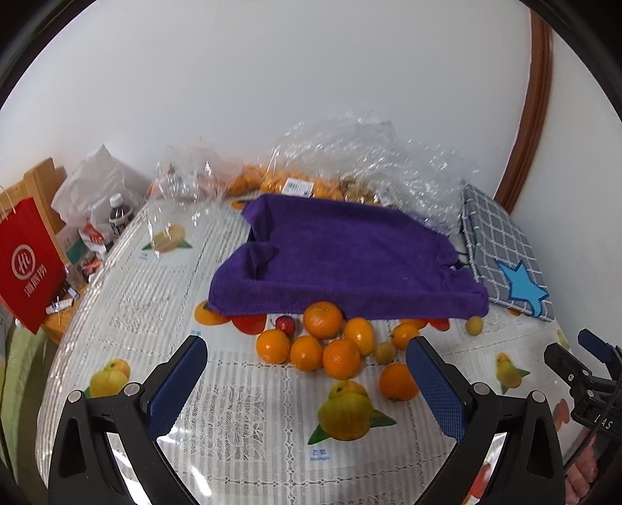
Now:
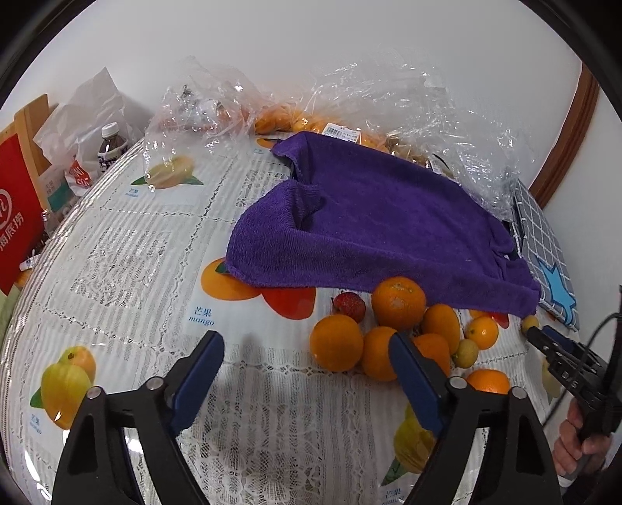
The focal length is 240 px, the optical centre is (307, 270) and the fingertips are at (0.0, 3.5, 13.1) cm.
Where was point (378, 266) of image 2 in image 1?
[304, 296]
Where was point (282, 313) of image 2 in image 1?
[244, 331]
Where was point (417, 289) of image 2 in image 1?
[333, 309]
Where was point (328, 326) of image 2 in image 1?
[266, 337]
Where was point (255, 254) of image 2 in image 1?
[225, 296]
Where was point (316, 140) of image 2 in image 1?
[274, 200]
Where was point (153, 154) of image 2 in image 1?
[154, 226]
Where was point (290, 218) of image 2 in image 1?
[244, 272]
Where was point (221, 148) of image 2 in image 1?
[203, 216]
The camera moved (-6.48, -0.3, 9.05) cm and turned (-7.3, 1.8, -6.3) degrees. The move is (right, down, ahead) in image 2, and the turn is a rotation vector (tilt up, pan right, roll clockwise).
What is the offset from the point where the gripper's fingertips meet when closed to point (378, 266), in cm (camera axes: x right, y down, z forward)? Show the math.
Match in image 1: (304, 296)
Lens distortion: small
Without the rotation = (304, 296) rotated by (7.3, -1.8, 6.3) degrees = (295, 264)
Shift in x = 295 − 378 = -83 px
Pixels from centre = 295 − 307 = -12 px
Depth = (focal length × move right − pixels from centre × move ahead) / shift = (240 × (-6.48) − (-12) × 9.05) / (-83) = (-1555.2 − (-108.6)) / (-83) = -1446.6 / (-83) = 17.4 cm
Right of the camera = (x − centre x) × depth / focal length = (378 − 307) × 17.4 / 240 = 5.1 cm
Down from the camera = (y − centre y) × depth / focal length = (266 − 270) × 17.4 / 240 = -0.3 cm
Offset = (right, down, depth) − fingertips = (5.1, -0.3, 17.4) − (0.0, 3.5, 13.1) = (5.1, -3.8, 4.3) cm
If I closed now, would that point be between the fingertips? no
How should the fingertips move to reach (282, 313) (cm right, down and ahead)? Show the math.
Match in image 1: (244, 331)
Lens distortion: too large to triangulate
Depth ≈ 16.0 cm
Right of the camera = (x − centre x) × depth / focal length = (282 − 307) × 16.0 / 240 = -1.7 cm
Down from the camera = (y − centre y) × depth / focal length = (313 − 270) × 16.0 / 240 = 2.9 cm
Offset = (right, down, depth) − fingertips = (-1.7, 2.9, 16.0) − (0.0, 3.5, 13.1) = (-1.7, -0.6, 2.9) cm
If I closed now, would that point be between the fingertips? no
